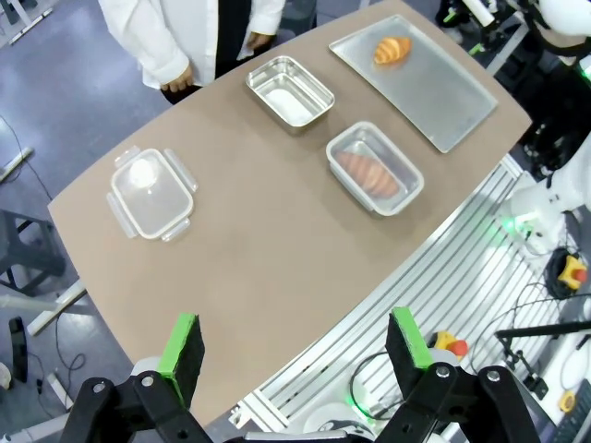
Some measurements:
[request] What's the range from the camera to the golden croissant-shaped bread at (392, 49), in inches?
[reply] Somewhere near 30.0 in.
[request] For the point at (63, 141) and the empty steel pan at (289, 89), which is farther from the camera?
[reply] Probably the point at (63, 141).
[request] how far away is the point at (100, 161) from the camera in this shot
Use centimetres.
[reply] Estimated at 66.8 cm.
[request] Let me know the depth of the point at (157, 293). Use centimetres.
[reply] Roughly 60.3 cm from the viewpoint.
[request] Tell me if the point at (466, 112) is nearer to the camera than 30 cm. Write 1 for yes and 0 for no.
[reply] 0
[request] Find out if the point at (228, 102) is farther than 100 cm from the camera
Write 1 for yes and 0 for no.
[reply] 0
